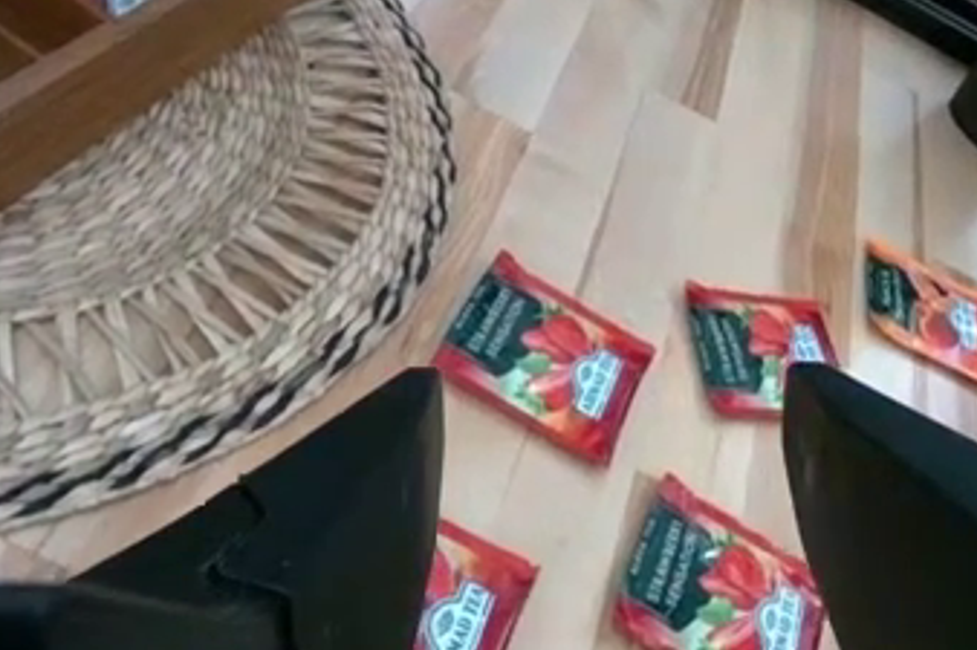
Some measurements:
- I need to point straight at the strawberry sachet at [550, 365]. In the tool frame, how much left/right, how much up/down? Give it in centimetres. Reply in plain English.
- It's 0.5 cm to the left and 11.0 cm down in the gripper's frame.
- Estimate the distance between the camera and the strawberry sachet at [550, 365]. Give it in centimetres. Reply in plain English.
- It's about 36.0 cm away.
